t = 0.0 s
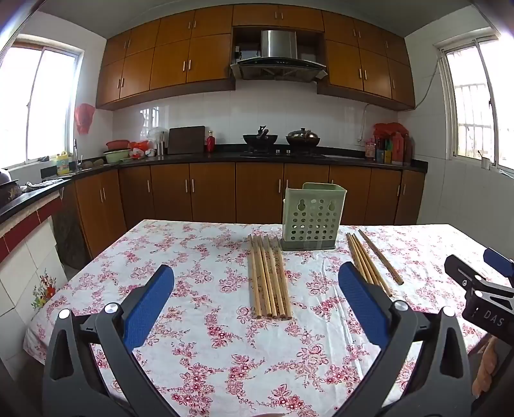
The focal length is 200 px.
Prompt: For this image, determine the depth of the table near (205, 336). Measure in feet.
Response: 0.7 ft

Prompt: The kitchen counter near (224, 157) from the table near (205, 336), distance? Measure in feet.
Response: 4.7 ft

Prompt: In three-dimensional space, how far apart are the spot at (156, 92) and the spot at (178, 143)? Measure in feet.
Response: 2.1 ft

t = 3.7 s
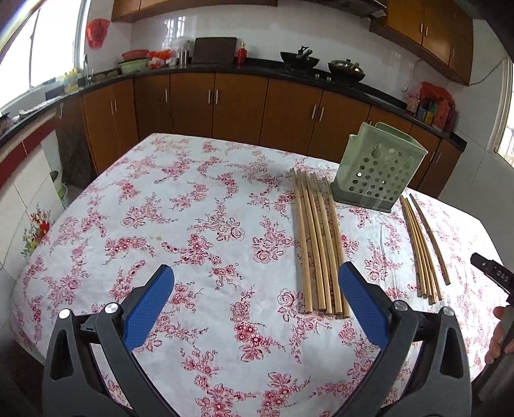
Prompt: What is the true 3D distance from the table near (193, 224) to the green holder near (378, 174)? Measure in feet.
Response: 0.9 ft

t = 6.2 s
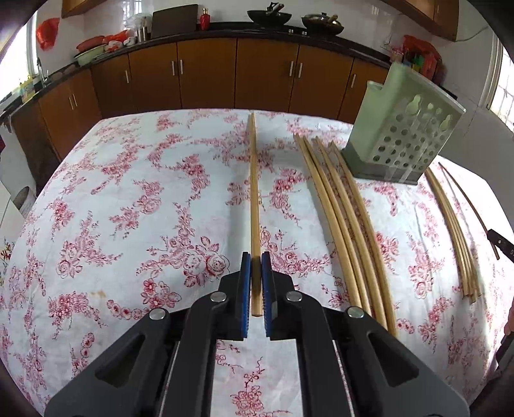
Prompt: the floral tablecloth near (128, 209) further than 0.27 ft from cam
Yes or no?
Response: Yes

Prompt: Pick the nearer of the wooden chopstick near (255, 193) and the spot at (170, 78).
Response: The wooden chopstick near (255, 193)

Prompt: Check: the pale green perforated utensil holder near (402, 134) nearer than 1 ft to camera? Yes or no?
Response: Yes

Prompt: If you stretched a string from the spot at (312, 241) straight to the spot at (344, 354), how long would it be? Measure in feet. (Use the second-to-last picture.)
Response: 0.5 ft

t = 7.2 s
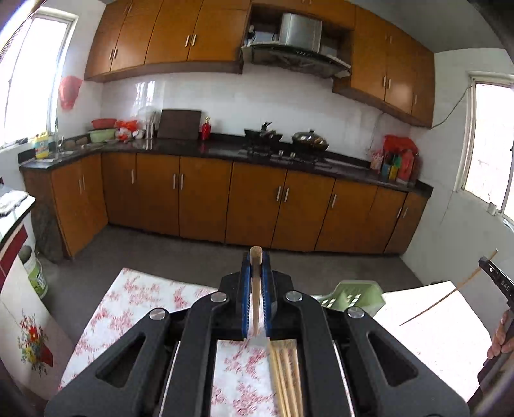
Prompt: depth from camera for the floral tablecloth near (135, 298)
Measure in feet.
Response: 1.1 ft

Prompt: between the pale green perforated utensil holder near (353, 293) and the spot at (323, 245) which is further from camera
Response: The spot at (323, 245)

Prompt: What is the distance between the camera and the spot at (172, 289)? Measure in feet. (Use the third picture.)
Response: 0.4 ft

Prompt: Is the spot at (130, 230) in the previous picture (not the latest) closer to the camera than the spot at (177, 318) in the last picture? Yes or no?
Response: No

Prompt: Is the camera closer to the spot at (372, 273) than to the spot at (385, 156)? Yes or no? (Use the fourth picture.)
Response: Yes

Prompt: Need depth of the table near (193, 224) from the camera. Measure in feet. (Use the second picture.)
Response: 0.8 ft

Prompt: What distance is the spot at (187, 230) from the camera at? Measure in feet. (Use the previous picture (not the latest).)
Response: 0.5 ft

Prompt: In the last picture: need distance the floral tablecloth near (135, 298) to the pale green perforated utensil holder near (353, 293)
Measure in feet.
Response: 1.5 ft

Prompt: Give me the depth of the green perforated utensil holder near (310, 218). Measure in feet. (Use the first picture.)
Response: 1.4 ft

